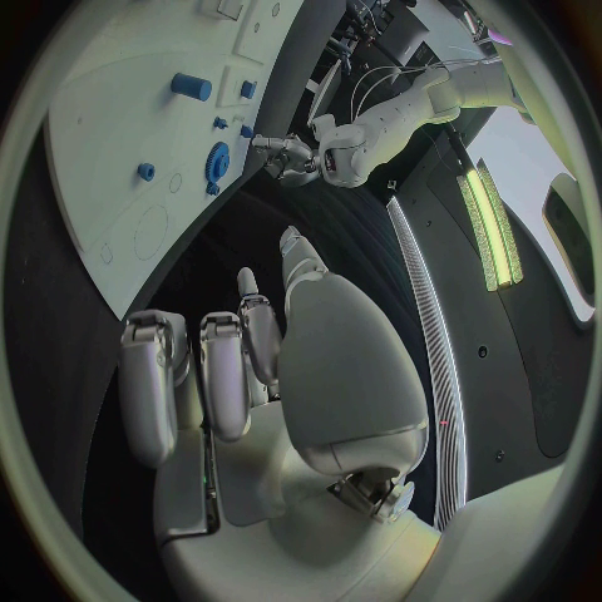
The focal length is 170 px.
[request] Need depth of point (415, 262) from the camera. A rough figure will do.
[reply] about 173 centimeters
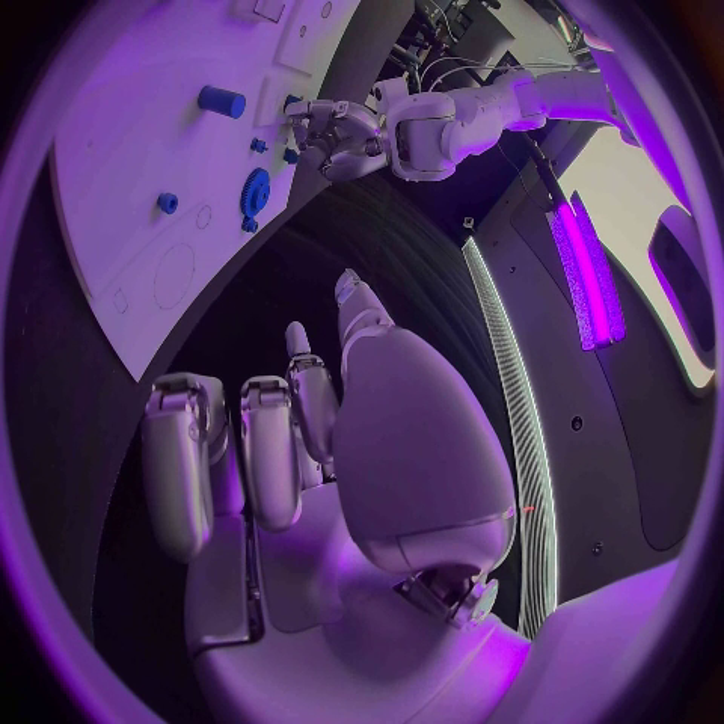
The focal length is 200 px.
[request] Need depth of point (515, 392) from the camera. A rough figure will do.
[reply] about 129 centimeters
